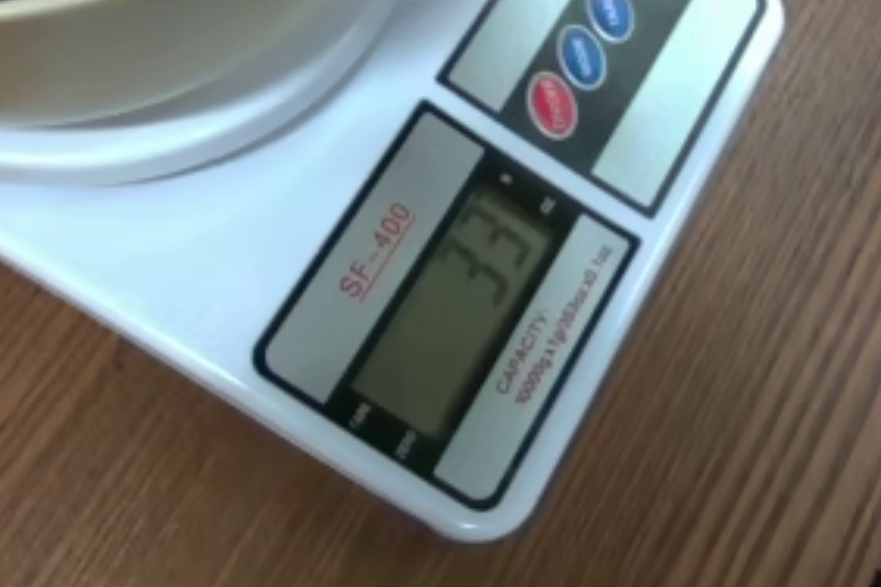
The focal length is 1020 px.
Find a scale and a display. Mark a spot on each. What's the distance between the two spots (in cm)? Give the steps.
Scale: at (367, 232), depth ≈ 20.7 cm
Display: at (429, 357), depth ≈ 20.3 cm
Gap across the image ≈ 2.8 cm
Depth gap = 20.7 − 20.3 = 0.4 cm
Straight-line distance = √(gap across the image² + depth gap²) = √(2.8² + 0.4²) = 2.8 cm
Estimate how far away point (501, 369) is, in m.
0.204
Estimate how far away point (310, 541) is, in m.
0.208
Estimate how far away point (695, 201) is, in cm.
22.5
